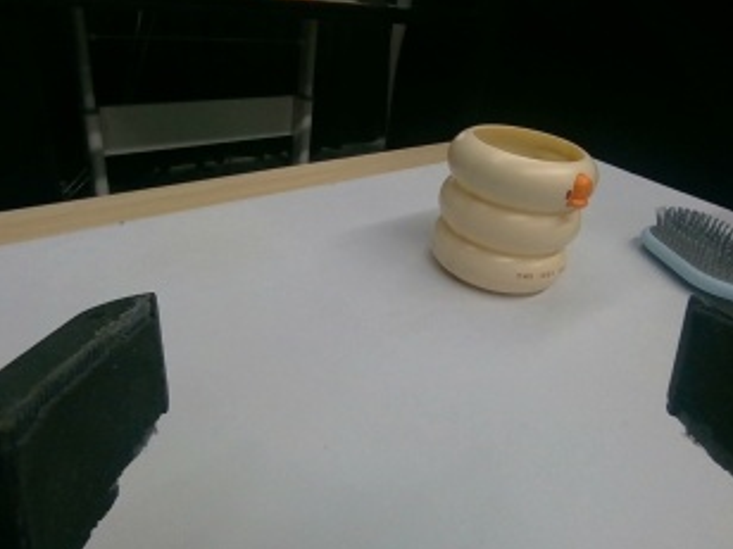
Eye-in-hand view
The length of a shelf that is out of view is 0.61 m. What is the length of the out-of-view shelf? 0.61 m
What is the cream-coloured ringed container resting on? It is resting on a white tabletop.
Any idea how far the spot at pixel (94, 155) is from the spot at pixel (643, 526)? 1627 millimetres.
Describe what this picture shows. Between two dark gripper jaws, a cream ringed container with an orange detail stands on a white surface, with a bristled item to its right and a dim background behind.
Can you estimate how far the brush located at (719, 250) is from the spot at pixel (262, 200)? 397 millimetres.
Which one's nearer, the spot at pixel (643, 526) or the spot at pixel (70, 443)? The spot at pixel (70, 443).
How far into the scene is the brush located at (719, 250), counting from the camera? 436 millimetres.
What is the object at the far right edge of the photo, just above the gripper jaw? It is a hairbrush with a light blue rim and dark bristles.
